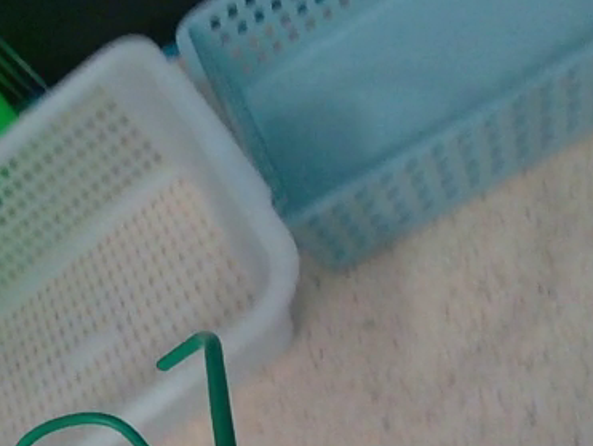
What's the 3D distance the white perforated plastic basket near 48,266 to the light blue perforated plastic basket near 464,26?
Answer:
Around 36.5 cm.
What distance separates the point at 480,334 from the point at 16,151?
Answer:
34.0 cm or so.
In this photo, does the point at 218,75 lie less than 80 cm from the point the shot was taken from? Write 1 for yes and 0 for no.
Answer:
1
